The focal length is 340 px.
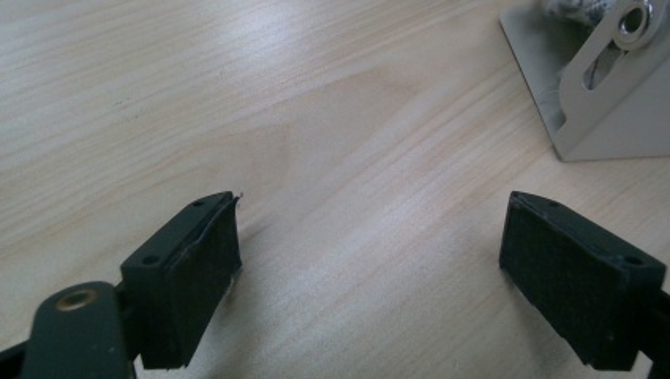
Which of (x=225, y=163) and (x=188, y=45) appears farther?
(x=188, y=45)

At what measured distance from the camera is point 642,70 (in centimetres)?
8.6

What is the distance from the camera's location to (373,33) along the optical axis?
0.155 meters

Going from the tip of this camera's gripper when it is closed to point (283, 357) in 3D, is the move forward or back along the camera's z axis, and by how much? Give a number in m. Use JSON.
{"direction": "back", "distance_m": 0.022}

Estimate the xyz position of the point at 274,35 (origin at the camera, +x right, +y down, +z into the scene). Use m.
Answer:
(-0.028, -0.070, 0.154)

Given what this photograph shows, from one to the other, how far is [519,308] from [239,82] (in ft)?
0.419

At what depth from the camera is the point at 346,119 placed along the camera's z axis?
13.1cm

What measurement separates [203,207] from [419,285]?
64 mm

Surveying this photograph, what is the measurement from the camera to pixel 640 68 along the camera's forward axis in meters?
0.086

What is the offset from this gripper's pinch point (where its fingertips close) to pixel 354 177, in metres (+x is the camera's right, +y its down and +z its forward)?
(-0.003, -0.012, 0.005)

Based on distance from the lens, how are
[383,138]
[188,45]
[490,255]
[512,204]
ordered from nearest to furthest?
1. [512,204]
2. [490,255]
3. [383,138]
4. [188,45]

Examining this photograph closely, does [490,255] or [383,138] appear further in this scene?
[383,138]

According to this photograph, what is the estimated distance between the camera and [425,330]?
3.72 inches

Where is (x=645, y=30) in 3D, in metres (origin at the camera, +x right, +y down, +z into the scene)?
(0.073, -0.038, 0.081)

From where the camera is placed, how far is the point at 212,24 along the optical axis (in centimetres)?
15.8

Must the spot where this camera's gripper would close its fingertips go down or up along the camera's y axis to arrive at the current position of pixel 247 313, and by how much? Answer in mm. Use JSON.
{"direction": "down", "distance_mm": 28}

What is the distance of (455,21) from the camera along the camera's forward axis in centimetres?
16.0

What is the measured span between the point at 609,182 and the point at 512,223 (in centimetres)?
6.1

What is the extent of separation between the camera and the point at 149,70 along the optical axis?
0.471ft

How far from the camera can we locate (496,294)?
0.099 meters

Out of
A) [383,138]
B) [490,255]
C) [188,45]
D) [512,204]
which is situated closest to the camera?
[512,204]

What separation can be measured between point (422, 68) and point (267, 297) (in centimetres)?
11.0

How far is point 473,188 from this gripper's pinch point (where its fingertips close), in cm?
3.8

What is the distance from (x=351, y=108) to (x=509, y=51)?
0.078 meters

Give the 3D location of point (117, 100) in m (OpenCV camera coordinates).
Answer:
(-0.087, -0.036, 0.135)

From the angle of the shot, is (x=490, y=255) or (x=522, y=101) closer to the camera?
(x=490, y=255)

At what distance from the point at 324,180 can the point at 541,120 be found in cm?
8.7
